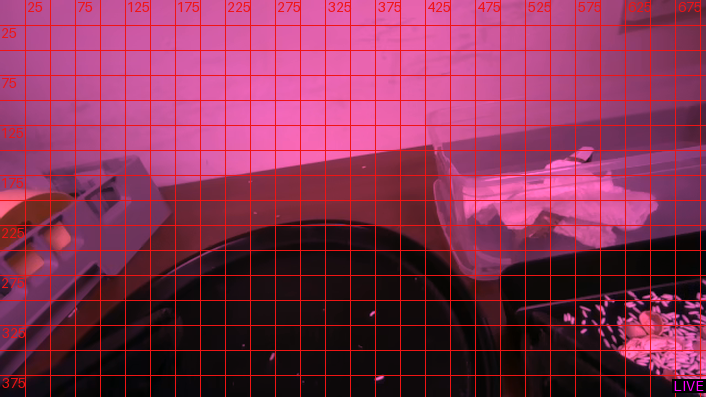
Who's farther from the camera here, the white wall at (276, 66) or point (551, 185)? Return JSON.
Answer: {"value": "white wall at (276, 66)"}
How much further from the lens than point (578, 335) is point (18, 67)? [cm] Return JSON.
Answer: {"value_cm": 51.2}
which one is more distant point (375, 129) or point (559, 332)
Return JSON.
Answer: {"value": "point (375, 129)"}
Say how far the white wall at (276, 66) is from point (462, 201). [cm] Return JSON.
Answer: {"value_cm": 40.3}
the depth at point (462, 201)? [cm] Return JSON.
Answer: {"value_cm": 28.4}
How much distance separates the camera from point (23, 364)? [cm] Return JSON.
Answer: {"value_cm": 34.6}
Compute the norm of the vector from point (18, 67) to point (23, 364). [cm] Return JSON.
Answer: {"value_cm": 50.6}
